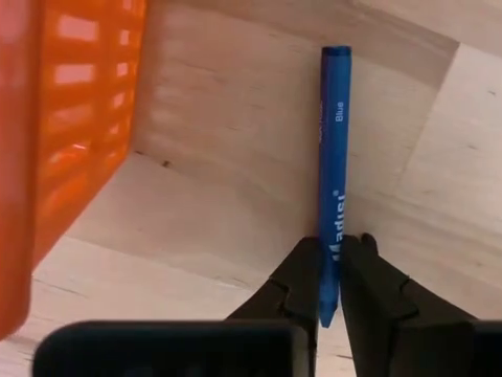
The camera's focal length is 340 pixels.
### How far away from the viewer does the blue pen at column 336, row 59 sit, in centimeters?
Around 8.0 centimeters.

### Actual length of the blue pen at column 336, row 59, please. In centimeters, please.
Best guess, 8.0 centimeters.

